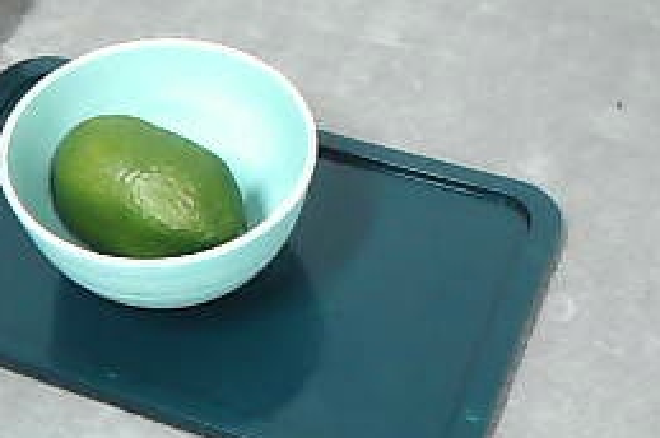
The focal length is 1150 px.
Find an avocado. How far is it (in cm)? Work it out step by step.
Location: (146, 187)
Edges: (52, 187), (238, 187)
Size in the image = 238 - 52 = 186 px
Real size ~ 7.3 cm
Distance = focal length * real size / size in the image = 1150 * 7.3 / 186 = 45.1 cm
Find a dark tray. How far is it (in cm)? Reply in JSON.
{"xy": [365, 357], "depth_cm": 44.4}
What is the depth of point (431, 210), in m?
0.488
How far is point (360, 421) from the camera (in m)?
0.427
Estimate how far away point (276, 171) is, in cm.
46.3
